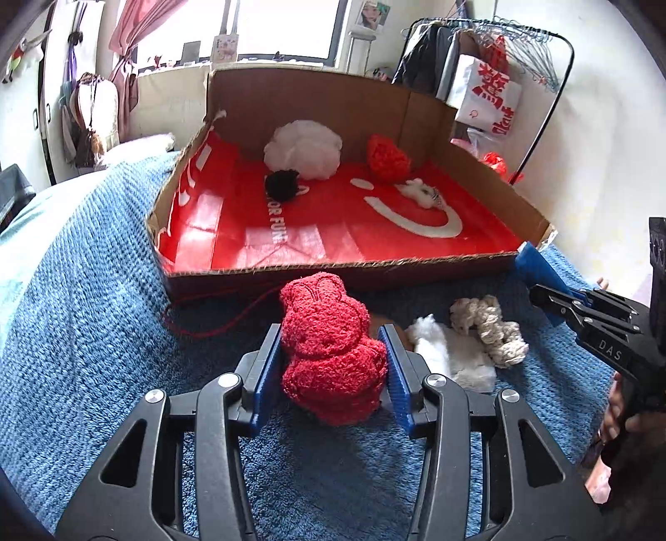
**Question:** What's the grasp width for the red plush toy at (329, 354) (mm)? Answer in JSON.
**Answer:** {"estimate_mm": 42}

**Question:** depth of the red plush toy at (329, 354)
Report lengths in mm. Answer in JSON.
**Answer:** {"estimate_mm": 93}

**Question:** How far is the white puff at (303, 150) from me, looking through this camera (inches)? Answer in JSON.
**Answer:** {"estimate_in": 10.7}

